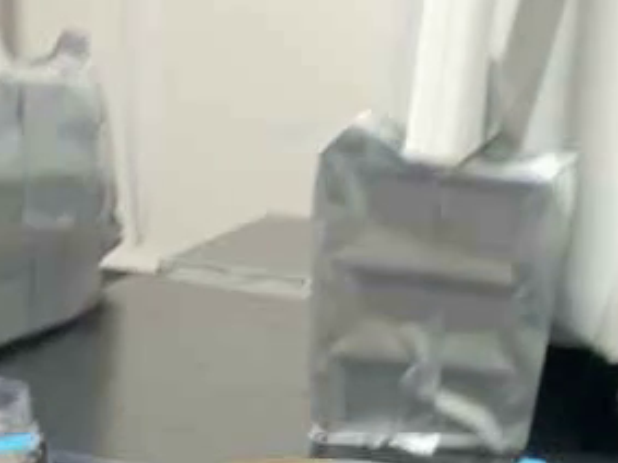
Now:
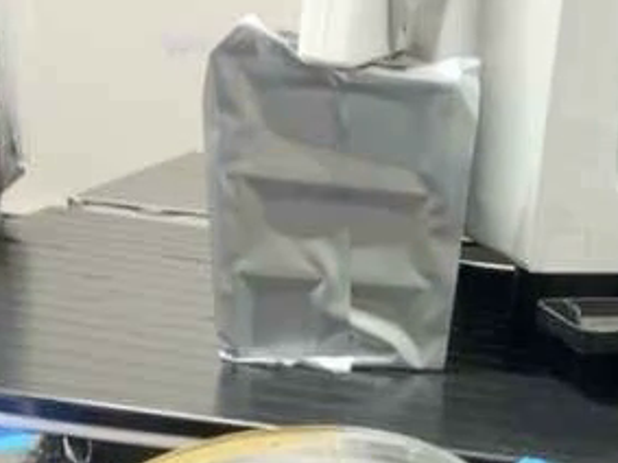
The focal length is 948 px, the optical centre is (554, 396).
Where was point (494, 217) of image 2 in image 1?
[581, 304]
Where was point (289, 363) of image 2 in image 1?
[376, 444]
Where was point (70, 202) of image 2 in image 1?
[161, 267]
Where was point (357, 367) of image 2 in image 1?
[441, 450]
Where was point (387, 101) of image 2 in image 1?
[484, 195]
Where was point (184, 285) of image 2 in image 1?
[272, 355]
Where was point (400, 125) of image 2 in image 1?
[496, 219]
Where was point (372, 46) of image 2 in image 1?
[471, 142]
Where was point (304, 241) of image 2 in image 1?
[399, 325]
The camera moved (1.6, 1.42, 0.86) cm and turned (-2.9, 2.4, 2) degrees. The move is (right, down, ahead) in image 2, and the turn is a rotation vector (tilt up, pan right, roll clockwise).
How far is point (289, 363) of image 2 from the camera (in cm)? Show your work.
In image 1: (376, 444)
Lens distortion: small
Corrected for the turn = (376, 444) rotated by (2.9, -2.4, -2) degrees = (336, 403)
Disparity in x = 336 − 289 = 47 px
Pixels from centre = 336 − 554 = -218 px
Depth = (focal length × move right − pixels from centre × move ahead) ÷ disparity = (948 × 1.6 − (-218) × 0.86) ÷ 47 = (1516.8 − (-187.48)) ÷ 47 = 1704.28 ÷ 47 = 36.3 cm
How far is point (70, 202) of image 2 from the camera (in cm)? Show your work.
In image 1: (161, 267)
Lens distortion: too large to triangulate
Estimated depth ≈ 59.0 cm
